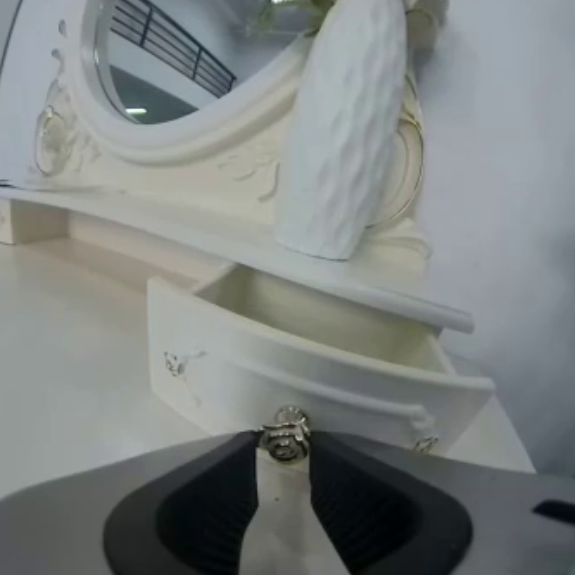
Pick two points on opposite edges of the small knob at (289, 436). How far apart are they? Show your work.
True size ≈ 2.0 cm
Opposite edges: (271, 457), (307, 417)
Apparent size = √((307 - 271)² + (457 - 417)²) = 54 px
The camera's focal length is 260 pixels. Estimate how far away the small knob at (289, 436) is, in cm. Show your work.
Distance from the camera = focal length · true size / apparent size = 260 · 2.0 / 54 = 9.6 cm
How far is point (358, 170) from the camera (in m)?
0.144
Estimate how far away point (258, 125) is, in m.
0.244
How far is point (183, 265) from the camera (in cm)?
32.7
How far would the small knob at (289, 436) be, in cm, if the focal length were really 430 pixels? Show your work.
Distance from the camera = focal length · true size / apparent size = 430 · 2.0 / 54 = 15.9 cm
